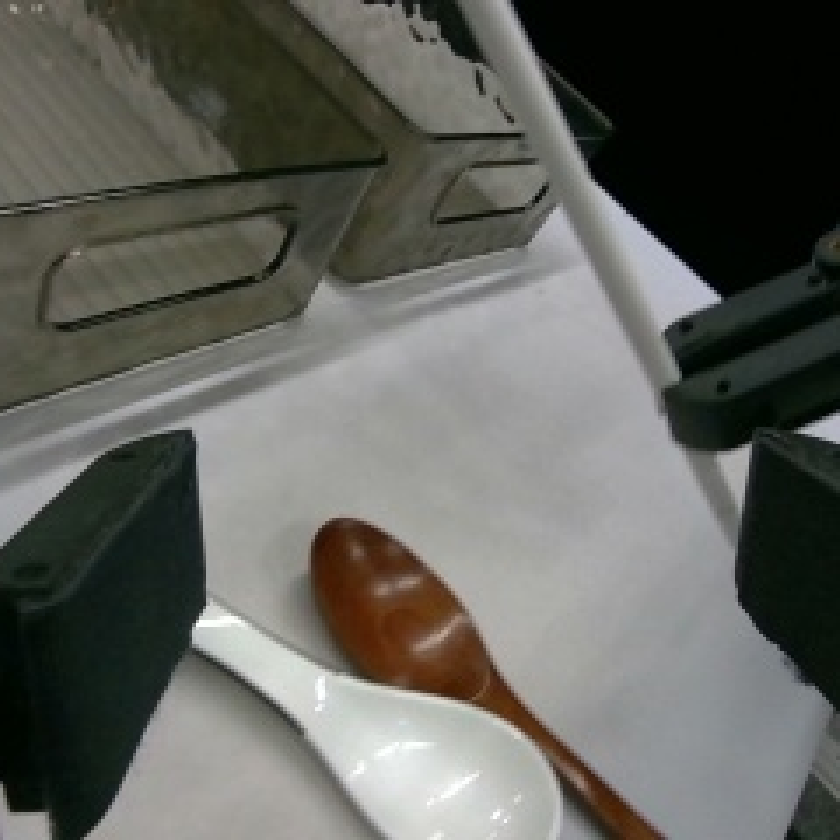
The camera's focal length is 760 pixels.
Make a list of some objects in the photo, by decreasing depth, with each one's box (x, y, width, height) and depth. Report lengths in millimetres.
- clear gray plastic bin: [252, 0, 360, 284], 310 mm
- brown wooden spoon: [312, 518, 353, 322], 214 mm
- white spoon: [192, 598, 372, 242], 197 mm

